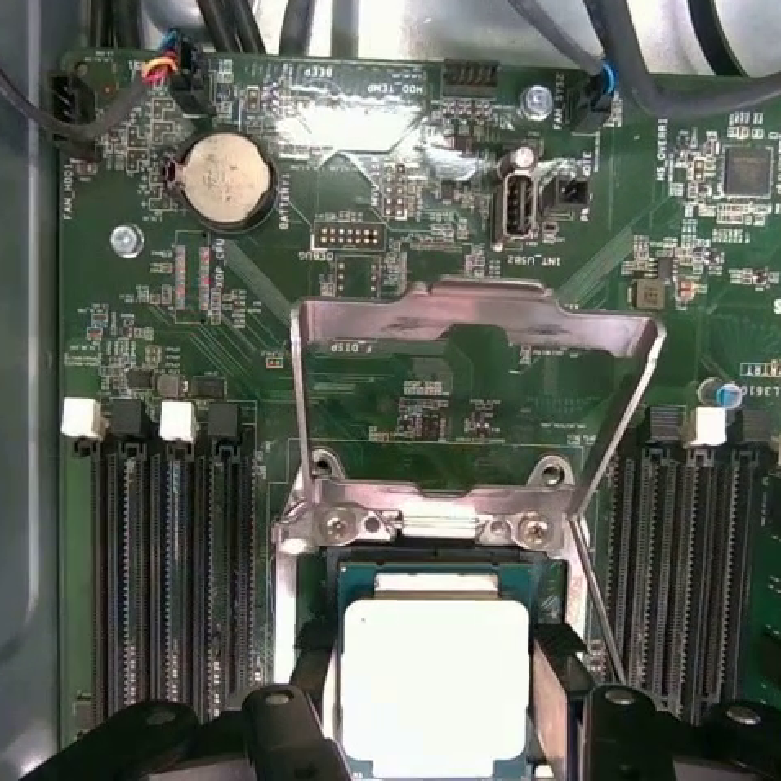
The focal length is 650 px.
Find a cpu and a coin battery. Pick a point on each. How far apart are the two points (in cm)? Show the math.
Cpu: pixel (435, 677), depth: about 14.4 cm
Coin battery: pixel (226, 177), depth: about 14.6 cm
Gap across the image: about 12.2 cm
Depth gap = 14.6 - 14.4 = 0.2 cm
Total distance = sqrt(gap across the image^2 + depth gap^2) = sqrt(12.2^2 + 0.2^2) = 12.2 cm
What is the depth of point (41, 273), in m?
0.147
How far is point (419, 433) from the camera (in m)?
0.157
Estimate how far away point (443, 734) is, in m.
0.146
